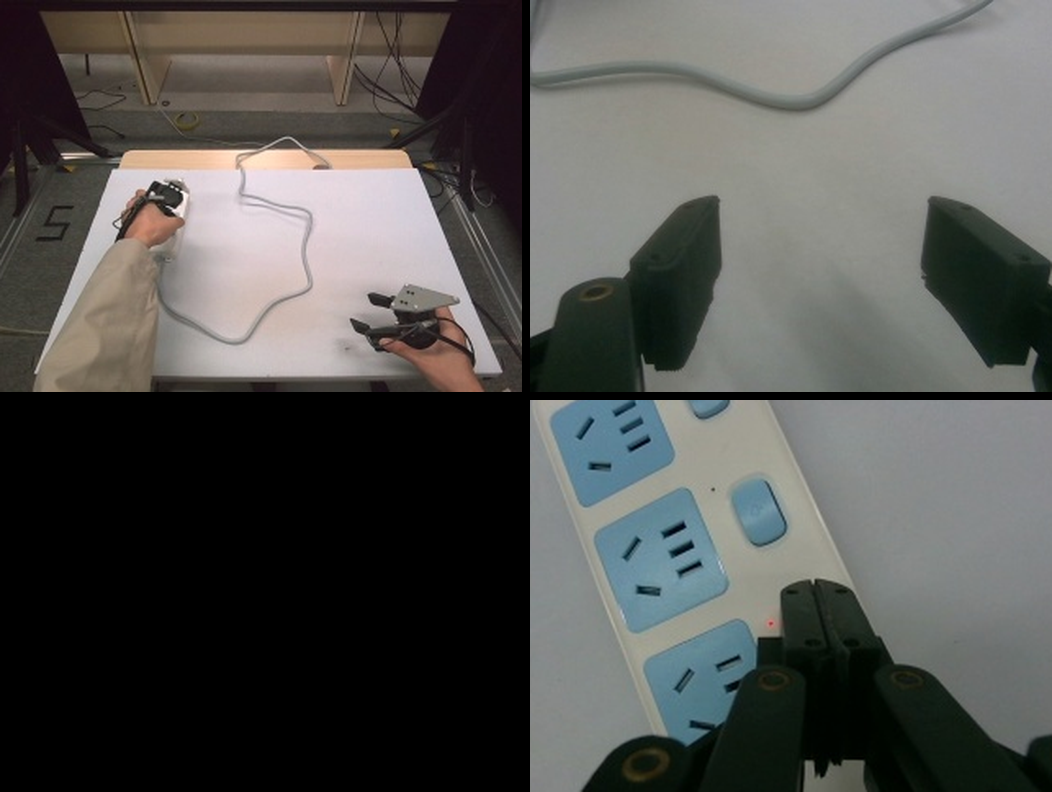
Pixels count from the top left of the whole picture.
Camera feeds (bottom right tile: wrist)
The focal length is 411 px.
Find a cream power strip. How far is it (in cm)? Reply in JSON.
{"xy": [664, 502], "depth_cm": 12.1}
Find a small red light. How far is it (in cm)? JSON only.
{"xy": [772, 621], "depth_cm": 11.4}
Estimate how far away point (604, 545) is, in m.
0.124
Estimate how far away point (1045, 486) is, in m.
0.130
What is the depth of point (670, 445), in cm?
12.2
